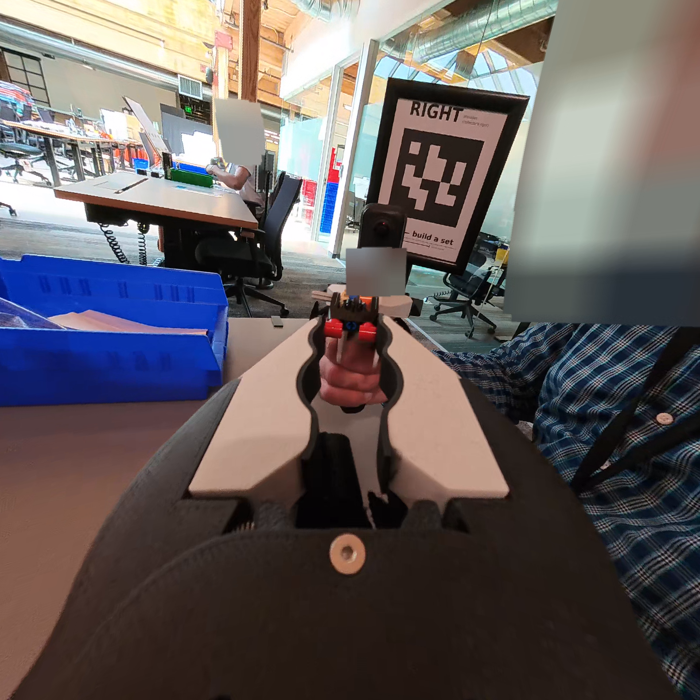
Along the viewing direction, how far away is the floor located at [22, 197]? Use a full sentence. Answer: The depth at the floor located at [22, 197] is 3.56 m.
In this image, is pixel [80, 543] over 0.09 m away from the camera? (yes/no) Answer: Yes
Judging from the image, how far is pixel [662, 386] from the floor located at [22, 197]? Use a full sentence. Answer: Pixel [662, 386] and the floor located at [22, 197] sit about 5.70 m from each other.
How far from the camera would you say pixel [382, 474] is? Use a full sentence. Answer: Seen from the camera, pixel [382, 474] lies at a depth of 0.08 m.
